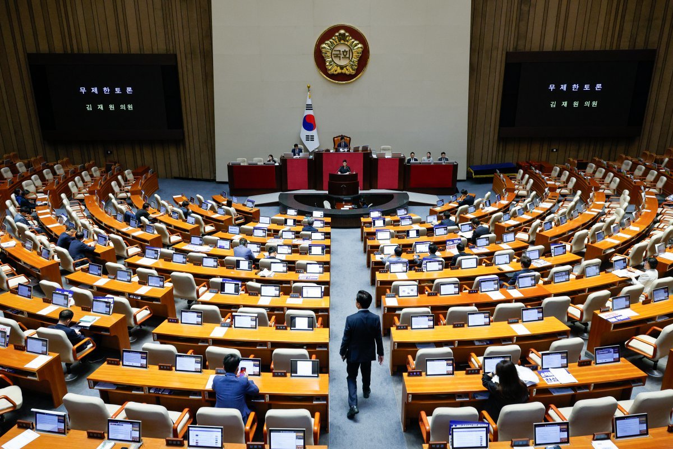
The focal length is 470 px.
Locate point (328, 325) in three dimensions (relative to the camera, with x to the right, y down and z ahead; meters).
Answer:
(-0.13, 1.57, 7.30)

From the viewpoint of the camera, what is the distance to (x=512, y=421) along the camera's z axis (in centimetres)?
445

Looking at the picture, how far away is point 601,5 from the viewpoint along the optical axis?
18062 millimetres

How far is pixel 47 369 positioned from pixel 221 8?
1560 centimetres

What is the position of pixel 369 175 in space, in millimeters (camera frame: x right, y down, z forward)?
(1231, -1820, 17672)

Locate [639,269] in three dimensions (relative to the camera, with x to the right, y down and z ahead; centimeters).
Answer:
(642, 94, 998)

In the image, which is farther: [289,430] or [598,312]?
[598,312]

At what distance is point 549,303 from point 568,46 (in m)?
15.3

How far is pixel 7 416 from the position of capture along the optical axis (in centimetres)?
583

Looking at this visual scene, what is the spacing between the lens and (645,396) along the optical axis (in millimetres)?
4539

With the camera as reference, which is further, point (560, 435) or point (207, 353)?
point (207, 353)

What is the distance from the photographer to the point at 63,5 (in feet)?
59.4

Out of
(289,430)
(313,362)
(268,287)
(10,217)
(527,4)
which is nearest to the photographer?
(289,430)

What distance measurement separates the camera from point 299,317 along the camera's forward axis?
6.53 metres

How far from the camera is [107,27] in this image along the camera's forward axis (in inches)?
722

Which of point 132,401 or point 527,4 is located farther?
point 527,4

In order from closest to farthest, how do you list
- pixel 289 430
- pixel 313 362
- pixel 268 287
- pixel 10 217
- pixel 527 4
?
pixel 289 430 → pixel 313 362 → pixel 268 287 → pixel 10 217 → pixel 527 4

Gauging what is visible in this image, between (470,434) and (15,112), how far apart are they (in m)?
21.5

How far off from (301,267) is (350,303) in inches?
46.4

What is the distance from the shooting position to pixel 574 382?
17.0ft

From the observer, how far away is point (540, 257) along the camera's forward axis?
31.1ft

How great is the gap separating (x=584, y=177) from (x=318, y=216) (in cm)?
995

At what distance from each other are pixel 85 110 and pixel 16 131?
332 cm
